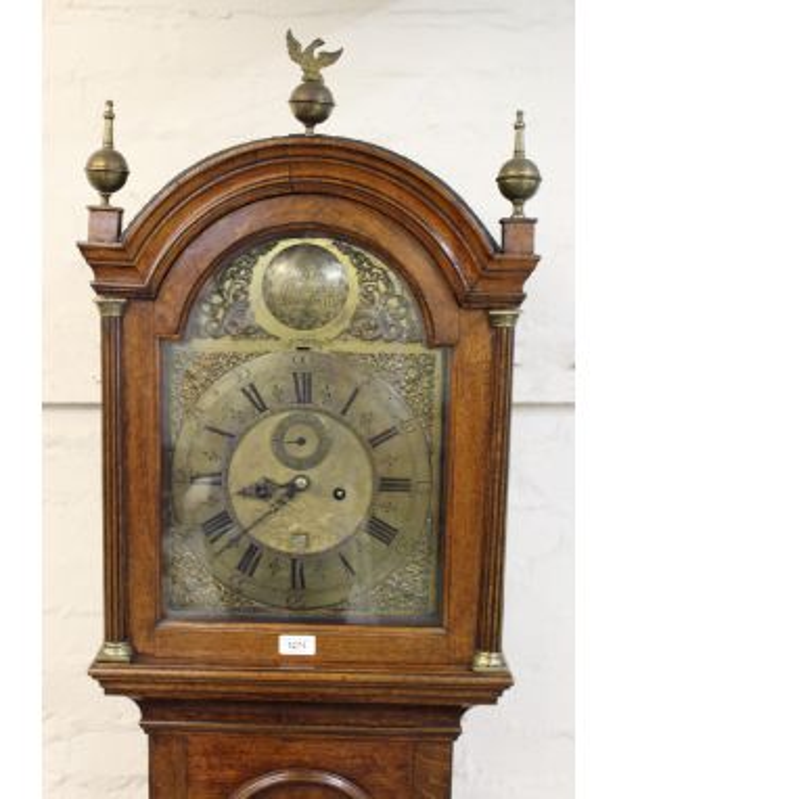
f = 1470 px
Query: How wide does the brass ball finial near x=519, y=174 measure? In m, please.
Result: Roughly 0.046 m
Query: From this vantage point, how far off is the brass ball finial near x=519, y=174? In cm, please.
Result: Roughly 159.4 cm
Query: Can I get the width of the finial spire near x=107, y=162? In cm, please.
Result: Roughly 4.6 cm
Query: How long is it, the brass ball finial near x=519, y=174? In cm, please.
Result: Roughly 11.4 cm
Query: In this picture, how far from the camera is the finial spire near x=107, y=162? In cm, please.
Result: Roughly 161.2 cm
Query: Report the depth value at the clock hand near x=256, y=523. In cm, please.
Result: Roughly 164.8 cm
